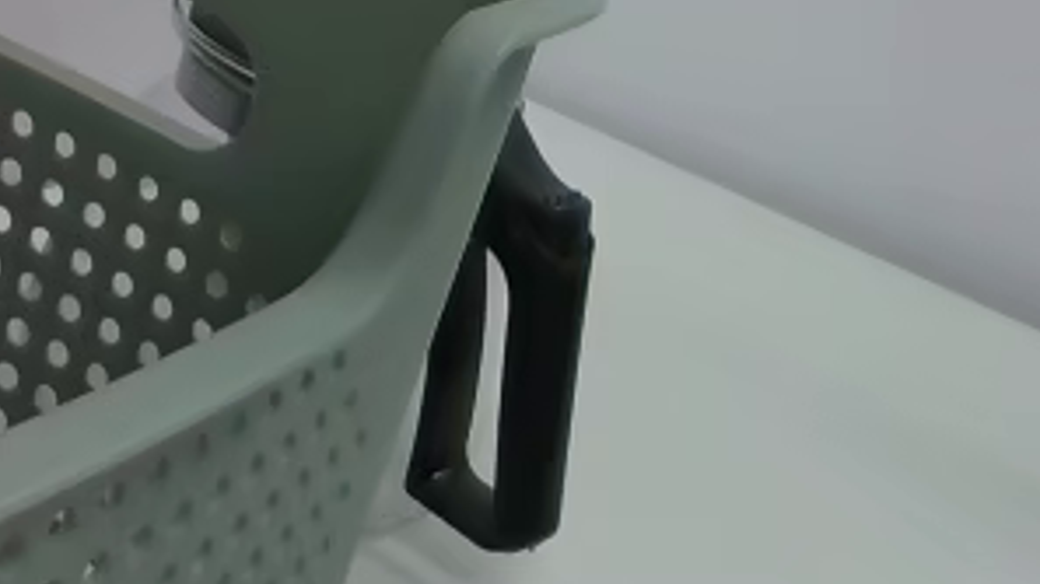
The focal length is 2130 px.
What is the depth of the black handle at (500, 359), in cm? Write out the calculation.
Physical size ≈ 10.4 cm
Edges: (478, 542), (528, 129)
Size in the image = sqrt((528 - 478)^2 + (542 - 129)^2) = 416 px
Distance = focal length * physical size / size in the image = 2130 * 10.4 / 416 = 53.2 cm
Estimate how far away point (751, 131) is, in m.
0.941
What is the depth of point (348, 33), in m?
0.379
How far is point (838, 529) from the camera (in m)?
0.653
